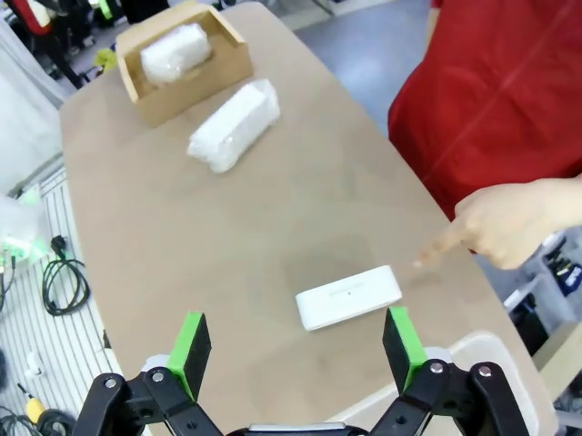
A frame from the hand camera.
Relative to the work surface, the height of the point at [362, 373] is 0.000 m.
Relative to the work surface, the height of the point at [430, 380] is 0.396 m.
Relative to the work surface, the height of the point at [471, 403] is 0.395 m.
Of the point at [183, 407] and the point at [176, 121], the point at [176, 121] is lower.
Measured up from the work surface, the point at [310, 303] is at 0.071 m.
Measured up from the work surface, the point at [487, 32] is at 0.240 m.
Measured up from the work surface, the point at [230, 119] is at 0.079 m.
